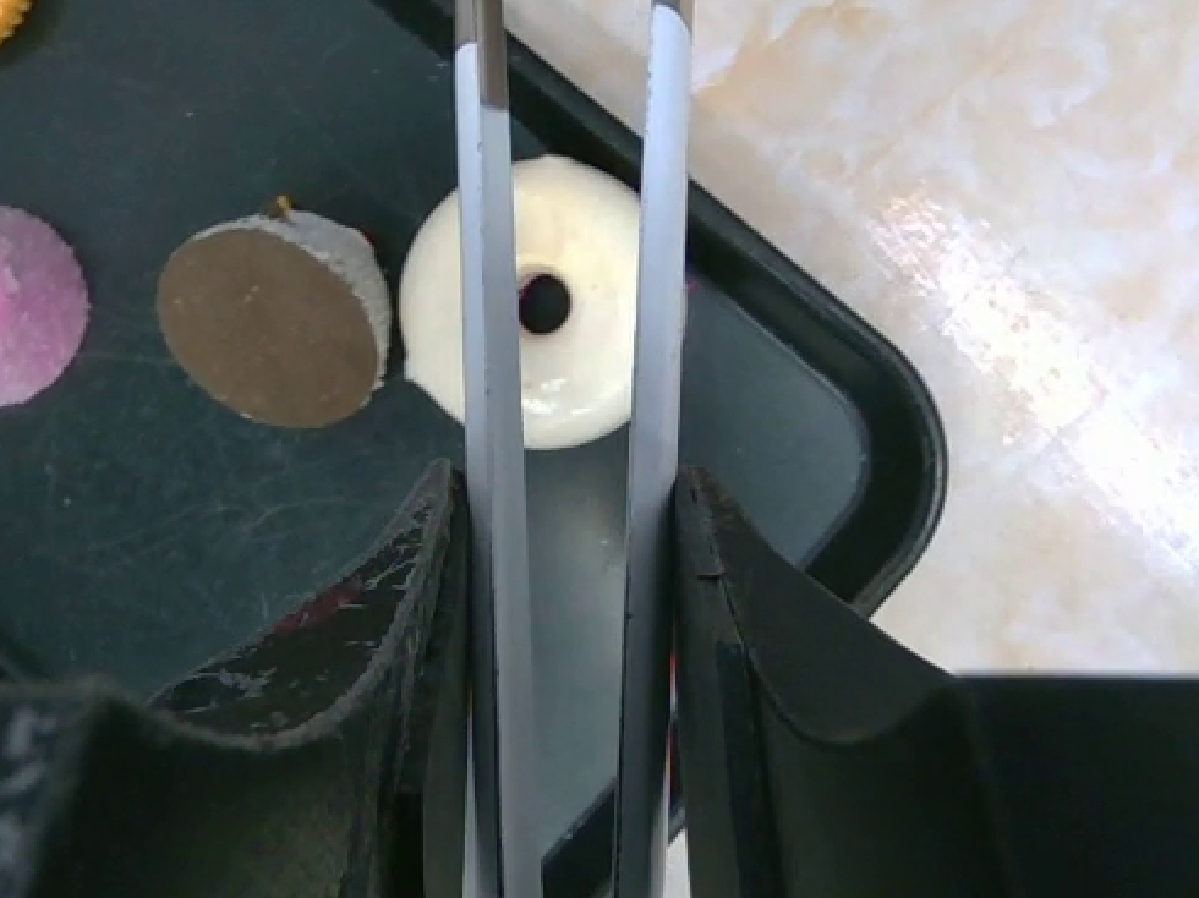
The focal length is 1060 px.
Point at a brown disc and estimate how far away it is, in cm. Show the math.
Position in the image: (270, 336)
Edge pixels: (167, 263), (368, 397)
Size in the image = sqrt((368 - 167)^2 + (397 - 263)^2) = 242 px
Real size ≈ 5.7 cm
Distance = focal length * real size / size in the image = 1060 * 5.7 / 242 = 25.0 cm
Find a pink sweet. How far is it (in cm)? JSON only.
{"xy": [3, 258], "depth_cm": 27.4}
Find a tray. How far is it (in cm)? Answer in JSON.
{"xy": [89, 532], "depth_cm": 29.6}
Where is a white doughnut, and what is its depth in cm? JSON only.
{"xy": [571, 206], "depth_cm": 24.5}
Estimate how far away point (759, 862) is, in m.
0.066
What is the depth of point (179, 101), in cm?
29.4
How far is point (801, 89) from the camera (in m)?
0.271
